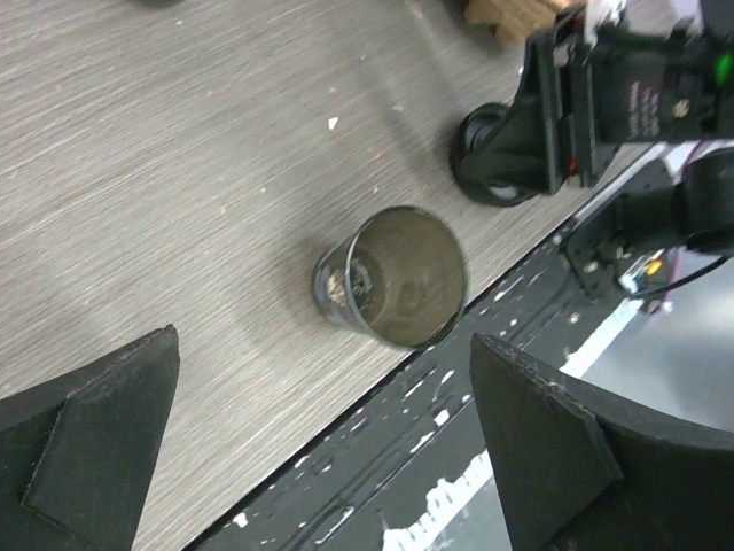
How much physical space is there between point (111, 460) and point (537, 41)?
29.3 cm

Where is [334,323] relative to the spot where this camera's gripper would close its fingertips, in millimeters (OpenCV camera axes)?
(-11, 15, 207)

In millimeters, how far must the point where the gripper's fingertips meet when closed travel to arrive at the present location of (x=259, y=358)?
215

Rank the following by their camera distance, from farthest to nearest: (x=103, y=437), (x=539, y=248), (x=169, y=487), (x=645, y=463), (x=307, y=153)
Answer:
1. (x=539, y=248)
2. (x=307, y=153)
3. (x=169, y=487)
4. (x=103, y=437)
5. (x=645, y=463)

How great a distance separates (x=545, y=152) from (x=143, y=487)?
1.006 ft

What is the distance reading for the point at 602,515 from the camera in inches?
3.14

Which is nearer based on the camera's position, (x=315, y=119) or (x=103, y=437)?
(x=103, y=437)

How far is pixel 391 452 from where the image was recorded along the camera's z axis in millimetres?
393

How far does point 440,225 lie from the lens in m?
0.316

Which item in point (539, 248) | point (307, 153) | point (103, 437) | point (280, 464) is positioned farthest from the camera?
point (539, 248)

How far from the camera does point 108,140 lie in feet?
1.029

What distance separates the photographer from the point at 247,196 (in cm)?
35.6

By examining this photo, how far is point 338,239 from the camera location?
0.389 metres

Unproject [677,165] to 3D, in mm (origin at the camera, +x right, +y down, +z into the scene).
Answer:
(365, -129, 609)

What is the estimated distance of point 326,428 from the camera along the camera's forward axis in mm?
374

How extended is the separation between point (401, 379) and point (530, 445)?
303 millimetres

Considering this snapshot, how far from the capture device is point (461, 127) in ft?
1.432

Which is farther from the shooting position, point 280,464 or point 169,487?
point 280,464

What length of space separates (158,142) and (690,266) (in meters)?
0.592

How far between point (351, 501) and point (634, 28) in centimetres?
61.0

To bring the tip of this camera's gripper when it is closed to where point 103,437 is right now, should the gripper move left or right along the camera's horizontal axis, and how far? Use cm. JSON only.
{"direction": "left", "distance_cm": 4.0}

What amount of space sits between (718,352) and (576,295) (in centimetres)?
25.0

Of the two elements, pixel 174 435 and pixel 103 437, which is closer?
pixel 103 437

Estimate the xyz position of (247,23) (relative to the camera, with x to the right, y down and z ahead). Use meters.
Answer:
(-0.091, -0.190, 0.368)

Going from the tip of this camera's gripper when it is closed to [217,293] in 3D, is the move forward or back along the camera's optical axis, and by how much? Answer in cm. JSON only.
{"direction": "forward", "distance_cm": 19.1}

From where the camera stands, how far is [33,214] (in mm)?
289

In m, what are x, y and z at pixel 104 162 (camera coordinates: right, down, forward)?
(-0.172, -0.074, 0.312)
